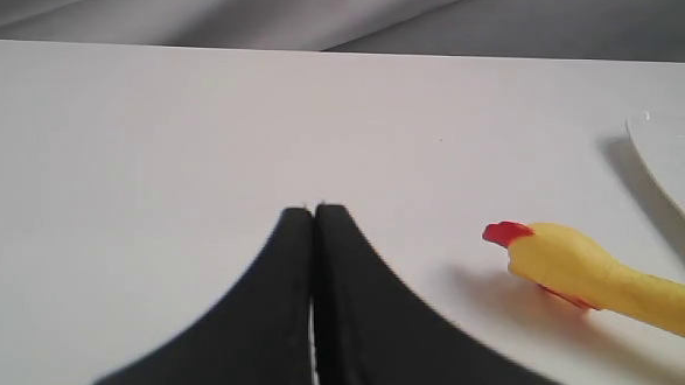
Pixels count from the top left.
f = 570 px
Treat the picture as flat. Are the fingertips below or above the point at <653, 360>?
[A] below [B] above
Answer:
[B]
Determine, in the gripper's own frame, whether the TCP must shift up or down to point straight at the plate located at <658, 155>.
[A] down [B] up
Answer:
[A]
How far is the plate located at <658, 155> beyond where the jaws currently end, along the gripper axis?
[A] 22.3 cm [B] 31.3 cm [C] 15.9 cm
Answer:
[B]
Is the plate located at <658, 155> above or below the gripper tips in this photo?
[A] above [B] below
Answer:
[A]
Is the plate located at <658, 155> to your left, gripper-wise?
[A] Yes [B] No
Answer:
[B]
